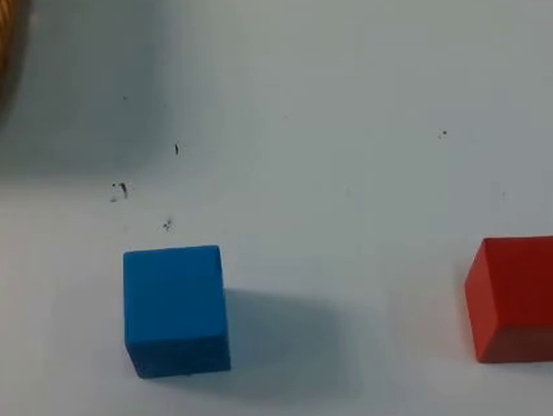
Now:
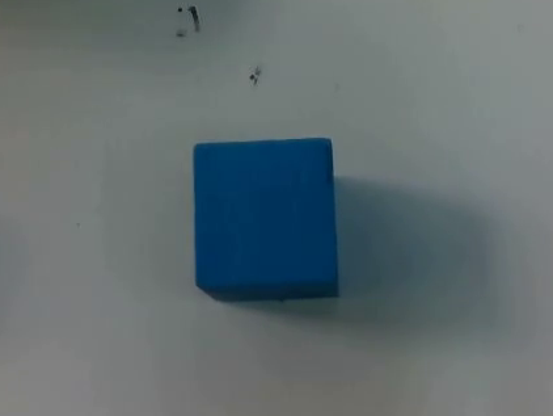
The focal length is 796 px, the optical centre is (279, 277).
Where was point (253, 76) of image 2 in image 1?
[166, 225]
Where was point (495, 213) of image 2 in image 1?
[342, 307]
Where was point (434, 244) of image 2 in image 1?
[300, 330]
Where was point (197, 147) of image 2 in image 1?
[125, 254]
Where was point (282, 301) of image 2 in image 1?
[190, 375]
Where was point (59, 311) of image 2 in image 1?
[15, 393]
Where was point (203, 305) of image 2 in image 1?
[129, 382]
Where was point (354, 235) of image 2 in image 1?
[242, 326]
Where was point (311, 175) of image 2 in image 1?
[206, 268]
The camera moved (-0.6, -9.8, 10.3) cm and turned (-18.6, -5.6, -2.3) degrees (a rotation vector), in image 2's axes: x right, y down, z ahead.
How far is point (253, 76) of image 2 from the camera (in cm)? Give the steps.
Same point in image 1: (166, 225)
Lens distortion: small
With the camera's turn undone = (166, 225) rotated by (18.6, 5.6, 2.3) degrees = (247, -52)
Disparity in y = -52 - 76 = -128 px
Pixels from centre = -52 - 277 = -329 px
Depth = (focal length * move down - pixels from centre * move ahead) / disparity = (796 * (-9.8) - (-329) * 10.3) / (-128) = (-7800.8 - (-3388.7)) / (-128) = -4412.1 / (-128) = 34.5 cm
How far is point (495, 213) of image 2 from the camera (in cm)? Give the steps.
Same point in image 1: (342, 307)
Lens distortion: small
With the camera's turn undone = (342, 307) rotated by (18.6, 5.6, 2.3) degrees = (430, 45)
Disparity in y = 45 - 213 = -168 px
Pixels from centre = 45 - 277 = -232 px
Depth = (focal length * move down - pixels from centre * move ahead) / disparity = (796 * (-9.8) - (-232) * 10.3) / (-168) = (-7800.8 - (-2389.6)) / (-168) = -5411.2 / (-168) = 32.2 cm
